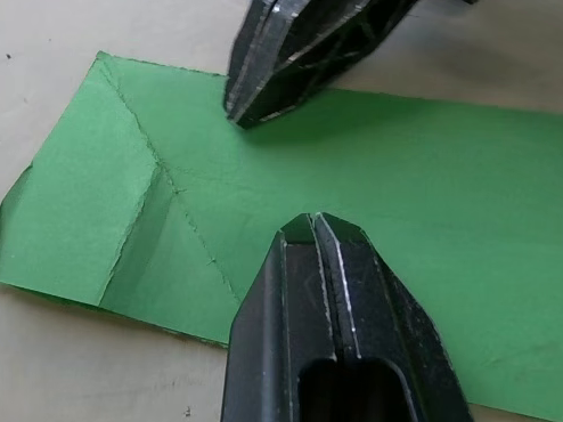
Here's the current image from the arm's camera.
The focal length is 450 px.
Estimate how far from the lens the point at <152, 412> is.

Maybe 88 millimeters.

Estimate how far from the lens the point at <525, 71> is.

Maybe 119 millimeters.

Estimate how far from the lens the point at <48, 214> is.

Maybe 104 millimeters.

